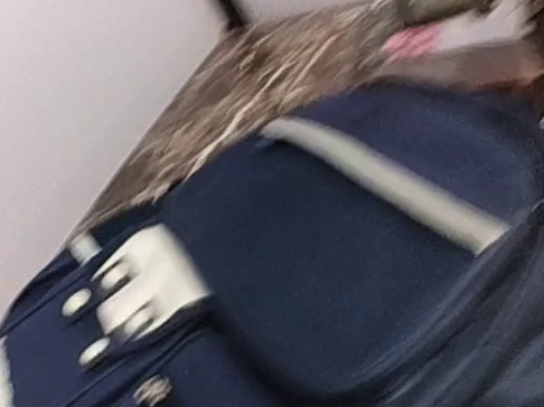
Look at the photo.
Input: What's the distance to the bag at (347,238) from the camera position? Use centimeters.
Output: 26.0
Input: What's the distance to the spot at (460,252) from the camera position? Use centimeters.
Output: 21.5
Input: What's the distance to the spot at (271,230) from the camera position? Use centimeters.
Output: 29.8
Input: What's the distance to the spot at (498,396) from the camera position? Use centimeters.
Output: 21.3
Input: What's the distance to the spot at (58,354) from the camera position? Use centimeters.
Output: 33.2
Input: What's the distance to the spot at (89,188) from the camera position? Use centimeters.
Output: 65.1
